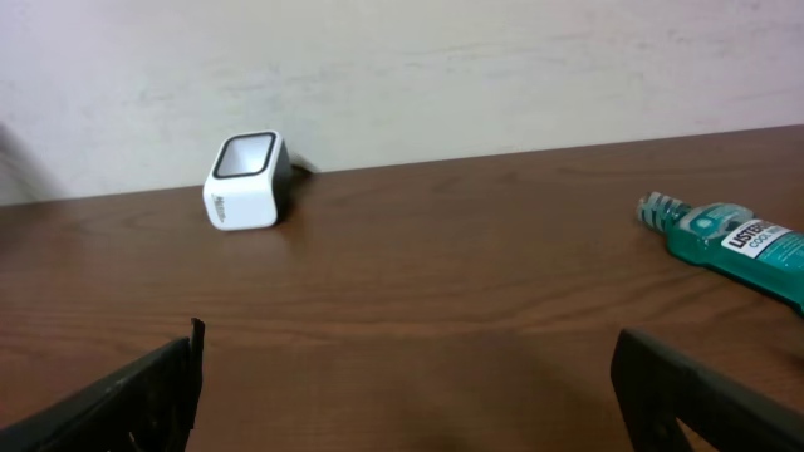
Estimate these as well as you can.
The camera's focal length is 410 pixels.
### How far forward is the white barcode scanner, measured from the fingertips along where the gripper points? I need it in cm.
37.6 centimetres.

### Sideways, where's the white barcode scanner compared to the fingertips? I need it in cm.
Left: 17.9 centimetres.

